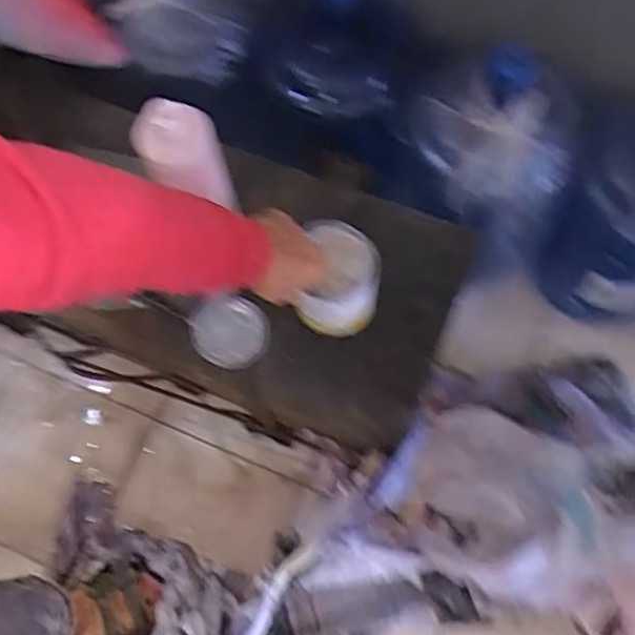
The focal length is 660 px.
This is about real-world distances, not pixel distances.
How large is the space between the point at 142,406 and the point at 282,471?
286 mm

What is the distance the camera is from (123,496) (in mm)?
1179

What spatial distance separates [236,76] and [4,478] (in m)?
0.815

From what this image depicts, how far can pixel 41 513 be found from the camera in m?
1.160

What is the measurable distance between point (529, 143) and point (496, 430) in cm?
46.1

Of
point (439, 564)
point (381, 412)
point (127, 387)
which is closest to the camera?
point (381, 412)

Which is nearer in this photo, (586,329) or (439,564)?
(439,564)

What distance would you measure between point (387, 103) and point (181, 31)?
33.4 cm

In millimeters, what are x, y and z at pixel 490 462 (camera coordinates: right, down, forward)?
(272, 227, 1036)

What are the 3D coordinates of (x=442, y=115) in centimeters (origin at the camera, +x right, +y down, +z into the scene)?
(18.2, -29.5, 96.1)

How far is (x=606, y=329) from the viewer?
113.1cm

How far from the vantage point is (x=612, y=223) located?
0.950 m

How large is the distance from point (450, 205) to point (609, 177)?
217mm

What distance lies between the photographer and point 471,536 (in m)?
0.992

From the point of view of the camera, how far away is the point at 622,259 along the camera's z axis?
100.2 cm

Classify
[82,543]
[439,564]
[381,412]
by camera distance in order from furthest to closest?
[82,543] > [439,564] > [381,412]

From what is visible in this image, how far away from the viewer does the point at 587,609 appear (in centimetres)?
94.1

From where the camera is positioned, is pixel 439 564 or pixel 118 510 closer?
pixel 439 564

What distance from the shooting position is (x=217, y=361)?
2.805 feet

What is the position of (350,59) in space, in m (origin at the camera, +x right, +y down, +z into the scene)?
(0.046, -0.360, 0.920)

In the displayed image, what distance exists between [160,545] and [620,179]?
35.57 inches

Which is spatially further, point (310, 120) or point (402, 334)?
point (310, 120)

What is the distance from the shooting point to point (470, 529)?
100.1cm
